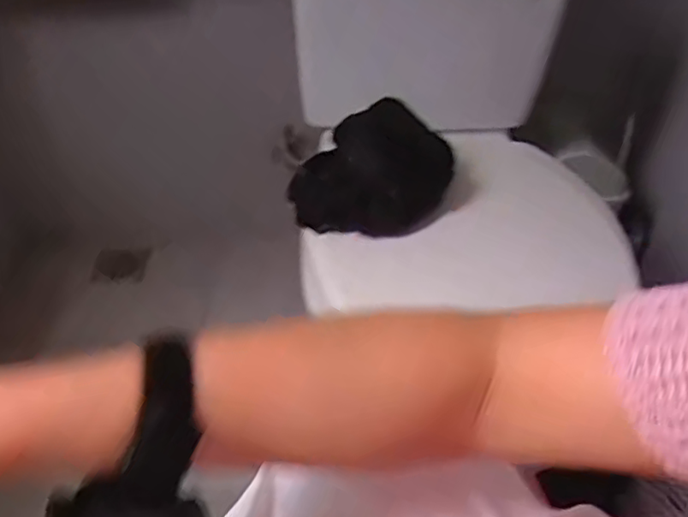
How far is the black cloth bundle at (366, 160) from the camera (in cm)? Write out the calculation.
Edge pixels: (408, 107), (299, 226)
Actual span ≈ 18.4 cm
Apparent span = √((408 − 299)² + (226 − 107)²) = 161 px
Focal length ≈ 630 px
Depth = focal length × actual span ÷ apparent span = 630 × 18.4 ÷ 161 = 72.0 cm
